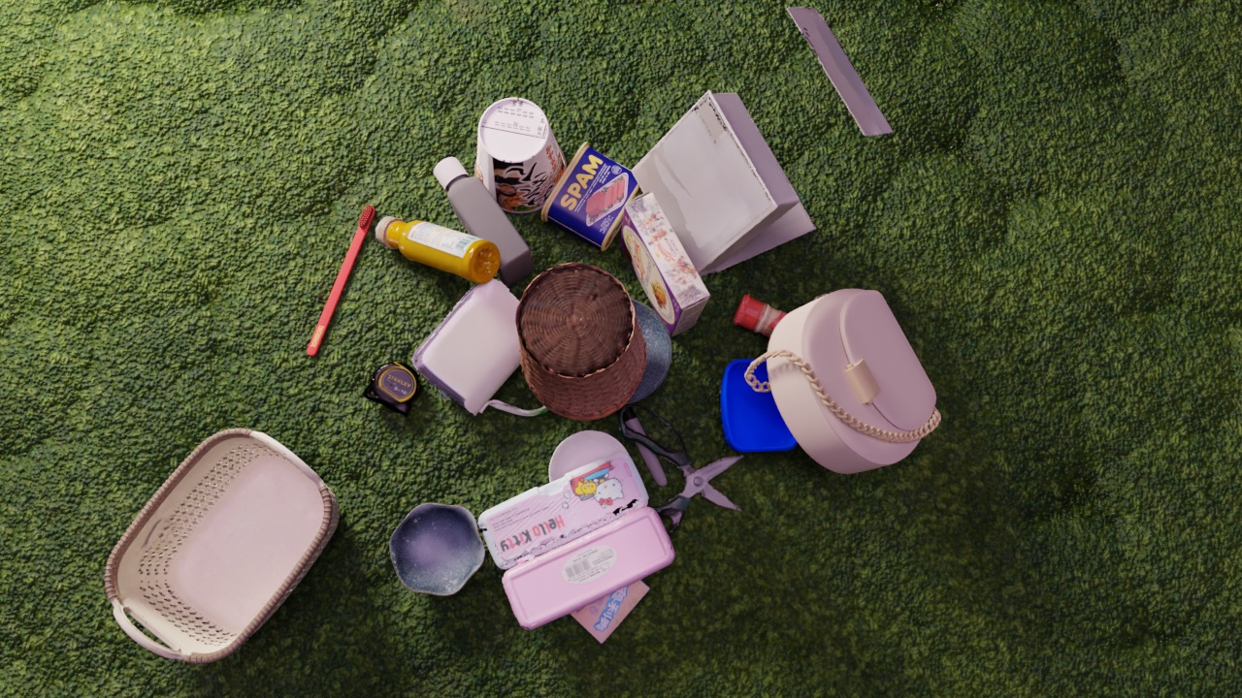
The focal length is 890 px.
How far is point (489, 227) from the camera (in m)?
1.117
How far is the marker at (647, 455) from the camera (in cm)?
112.3
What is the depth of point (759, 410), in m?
1.083
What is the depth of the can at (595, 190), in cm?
116.4
